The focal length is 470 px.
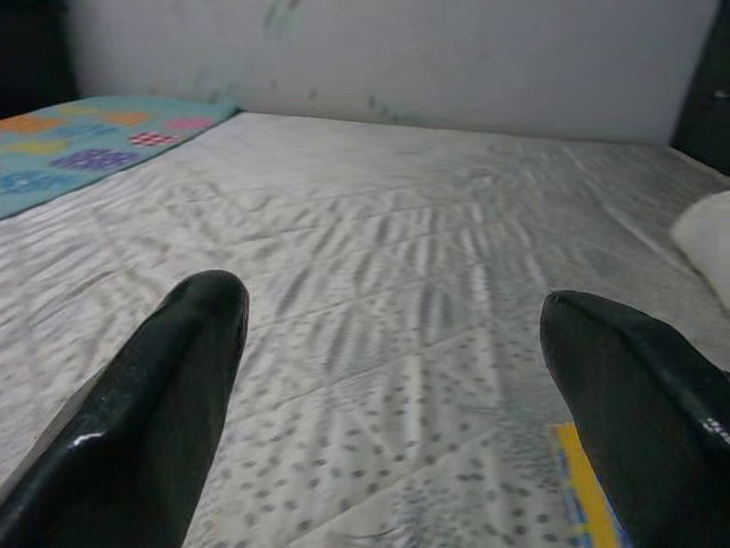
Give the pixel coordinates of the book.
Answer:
[582, 485]

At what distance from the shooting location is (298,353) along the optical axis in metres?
0.40

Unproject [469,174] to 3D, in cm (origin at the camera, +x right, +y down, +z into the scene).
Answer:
(19.9, -20.0, 91.9)

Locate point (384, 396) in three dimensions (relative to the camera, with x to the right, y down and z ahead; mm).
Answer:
(13, 95, 362)

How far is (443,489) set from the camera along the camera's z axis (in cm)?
29.3

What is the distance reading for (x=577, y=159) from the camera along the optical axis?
1.07 metres

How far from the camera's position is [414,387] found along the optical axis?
37.3cm

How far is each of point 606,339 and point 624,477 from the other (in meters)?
0.02

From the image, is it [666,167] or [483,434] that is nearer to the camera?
[483,434]

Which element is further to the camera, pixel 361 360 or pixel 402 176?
pixel 402 176

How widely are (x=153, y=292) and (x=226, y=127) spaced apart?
32.00 inches

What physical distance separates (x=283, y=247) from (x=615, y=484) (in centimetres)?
53.7

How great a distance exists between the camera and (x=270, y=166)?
0.89 metres

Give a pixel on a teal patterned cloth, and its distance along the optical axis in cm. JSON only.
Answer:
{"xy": [80, 142], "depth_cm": 96.6}

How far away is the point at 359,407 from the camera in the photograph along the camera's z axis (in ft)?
1.15

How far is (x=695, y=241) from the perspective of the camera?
0.59m

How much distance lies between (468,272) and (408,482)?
307 mm

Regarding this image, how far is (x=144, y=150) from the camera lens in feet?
3.12

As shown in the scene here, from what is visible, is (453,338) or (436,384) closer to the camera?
(436,384)
